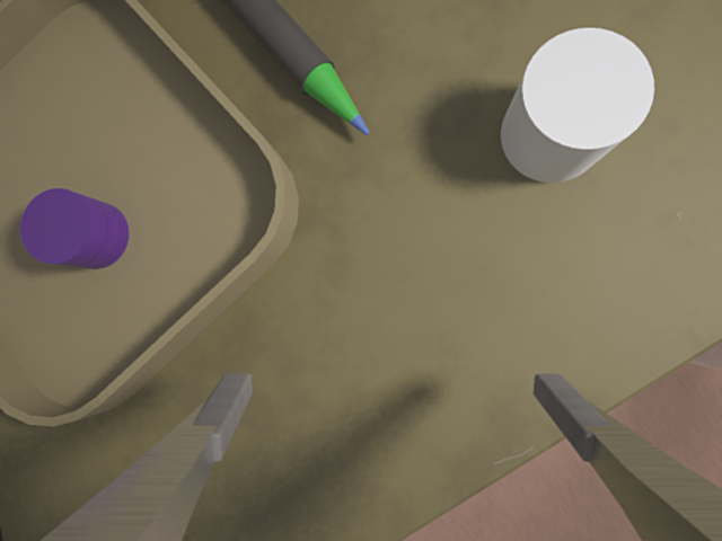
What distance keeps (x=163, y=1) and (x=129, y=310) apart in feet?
0.504

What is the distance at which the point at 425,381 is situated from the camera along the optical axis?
0.208 meters

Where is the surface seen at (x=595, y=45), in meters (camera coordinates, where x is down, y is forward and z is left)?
(-0.079, 0.167, -0.082)

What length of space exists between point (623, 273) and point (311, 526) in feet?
0.567

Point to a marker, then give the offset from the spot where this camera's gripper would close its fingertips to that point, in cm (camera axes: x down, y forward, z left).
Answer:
(296, 55), offset (-13.1, 4.9, 3.9)

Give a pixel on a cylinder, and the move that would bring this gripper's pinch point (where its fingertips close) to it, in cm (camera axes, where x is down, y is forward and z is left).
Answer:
[73, 230], offset (-5.5, 4.1, 13.1)

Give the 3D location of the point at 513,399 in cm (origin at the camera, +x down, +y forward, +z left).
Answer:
(5.5, 20.3, -6.5)

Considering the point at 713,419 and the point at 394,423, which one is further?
the point at 713,419

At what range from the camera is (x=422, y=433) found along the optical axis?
206mm

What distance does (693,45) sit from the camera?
206 mm

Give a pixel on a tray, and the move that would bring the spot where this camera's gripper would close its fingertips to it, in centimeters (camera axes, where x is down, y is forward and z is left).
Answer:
(143, 162), offset (-8.9, 7.0, 11.4)

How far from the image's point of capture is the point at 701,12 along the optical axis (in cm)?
20.7

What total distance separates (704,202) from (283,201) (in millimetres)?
177

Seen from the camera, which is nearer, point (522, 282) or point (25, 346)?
point (522, 282)

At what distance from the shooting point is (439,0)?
22.1cm

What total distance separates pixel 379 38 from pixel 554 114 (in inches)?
3.84

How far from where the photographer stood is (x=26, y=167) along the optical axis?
9.25 inches

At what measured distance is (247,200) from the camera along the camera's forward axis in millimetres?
221

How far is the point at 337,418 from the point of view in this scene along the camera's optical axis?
0.691 ft

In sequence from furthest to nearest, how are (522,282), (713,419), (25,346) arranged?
(713,419)
(25,346)
(522,282)
